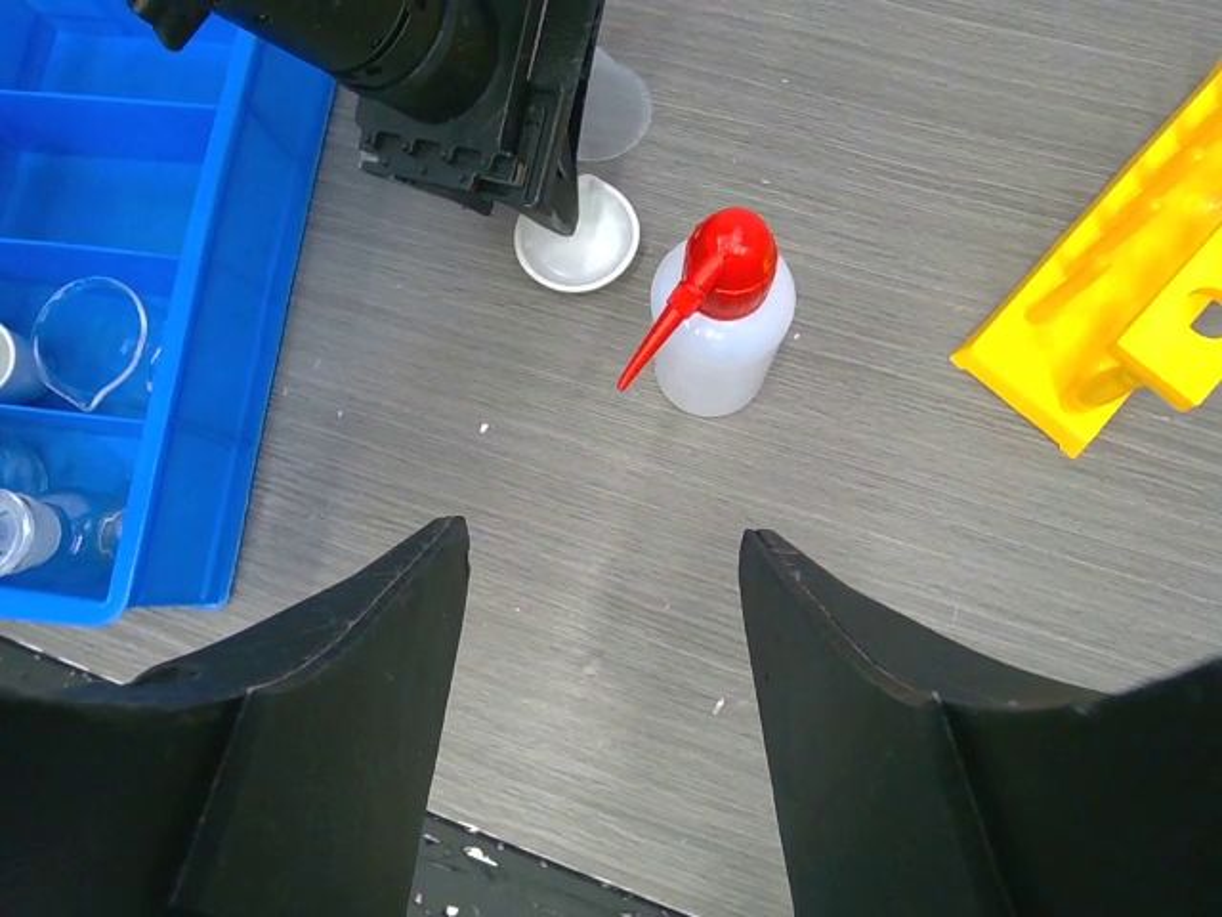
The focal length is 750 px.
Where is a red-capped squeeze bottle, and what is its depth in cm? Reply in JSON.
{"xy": [722, 297], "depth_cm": 26.6}
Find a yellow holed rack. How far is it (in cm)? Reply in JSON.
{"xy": [1096, 325], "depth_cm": 37.1}
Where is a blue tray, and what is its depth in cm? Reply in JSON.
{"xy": [159, 170], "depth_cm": 43.6}
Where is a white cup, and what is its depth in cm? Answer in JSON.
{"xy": [23, 386], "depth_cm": 39.0}
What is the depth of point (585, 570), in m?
0.383
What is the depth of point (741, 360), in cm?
29.9
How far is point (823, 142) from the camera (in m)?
0.416
